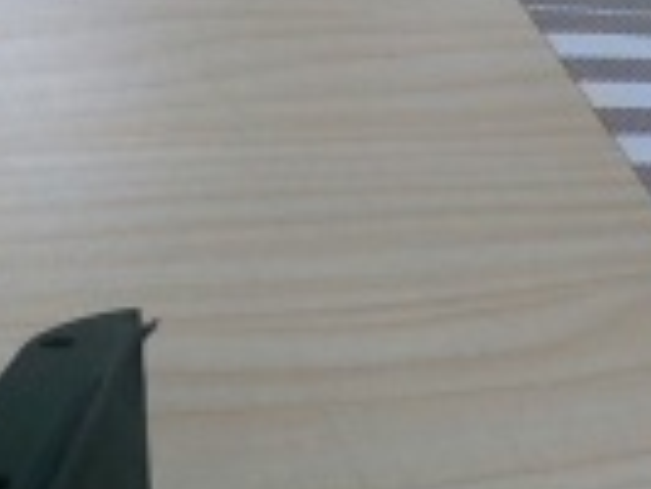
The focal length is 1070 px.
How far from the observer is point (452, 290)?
0.225 m

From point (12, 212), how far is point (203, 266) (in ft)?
0.129

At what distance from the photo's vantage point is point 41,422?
0.262ft

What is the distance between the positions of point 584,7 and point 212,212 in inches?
6.23

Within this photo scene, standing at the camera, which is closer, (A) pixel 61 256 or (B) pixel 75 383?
(B) pixel 75 383

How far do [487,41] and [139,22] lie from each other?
96mm

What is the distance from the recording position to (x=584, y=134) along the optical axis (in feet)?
0.913

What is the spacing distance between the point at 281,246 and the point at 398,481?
0.060m

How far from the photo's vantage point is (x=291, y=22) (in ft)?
0.936

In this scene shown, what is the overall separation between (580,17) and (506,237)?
11.1cm

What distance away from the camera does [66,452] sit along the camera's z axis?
0.077 metres

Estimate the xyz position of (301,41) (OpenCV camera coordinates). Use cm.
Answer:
(-0.6, -5.2, 28.0)

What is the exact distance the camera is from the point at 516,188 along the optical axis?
256mm

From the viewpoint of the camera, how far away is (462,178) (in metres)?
0.254

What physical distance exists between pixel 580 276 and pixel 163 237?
9.2cm

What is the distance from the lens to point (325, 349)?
205mm

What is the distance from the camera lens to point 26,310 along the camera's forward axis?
0.196m

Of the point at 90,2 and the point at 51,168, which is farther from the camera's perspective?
the point at 90,2

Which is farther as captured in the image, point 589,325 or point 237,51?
point 237,51

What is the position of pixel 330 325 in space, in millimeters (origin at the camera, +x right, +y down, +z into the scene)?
(1, 16, 210)

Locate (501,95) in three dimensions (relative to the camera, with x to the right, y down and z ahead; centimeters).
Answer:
(4.6, -3.9, 28.3)

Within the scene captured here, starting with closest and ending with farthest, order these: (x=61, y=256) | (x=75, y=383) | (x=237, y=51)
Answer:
(x=75, y=383) → (x=61, y=256) → (x=237, y=51)

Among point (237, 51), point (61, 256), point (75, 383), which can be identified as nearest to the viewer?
point (75, 383)
